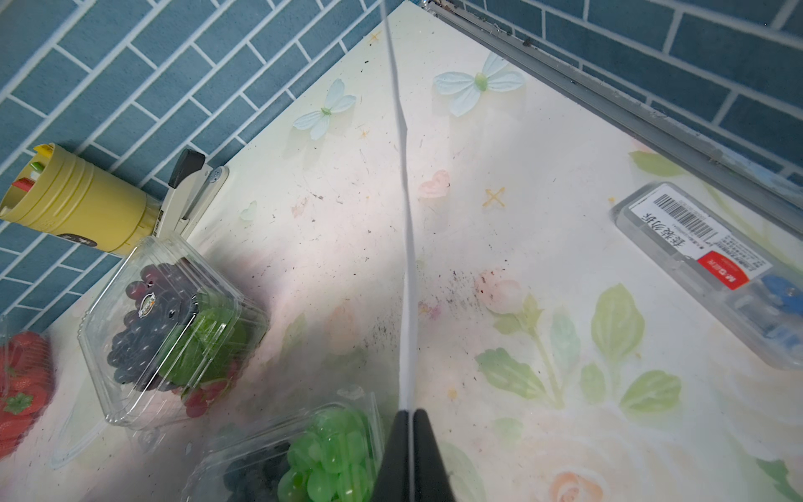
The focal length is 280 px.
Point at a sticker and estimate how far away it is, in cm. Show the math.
Position in the image: (673, 216)
Edges: (685, 255), (714, 218)
Apparent size = √((714 − 685)² + (255 − 218)²) = 47 px
Real size ≈ 3.2 cm
Depth = focal length × real size / apparent size = 280 × 3.2 / 47 = 19.1 cm
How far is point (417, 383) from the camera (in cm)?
24.7
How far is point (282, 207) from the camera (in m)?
0.410
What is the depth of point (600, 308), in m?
0.215
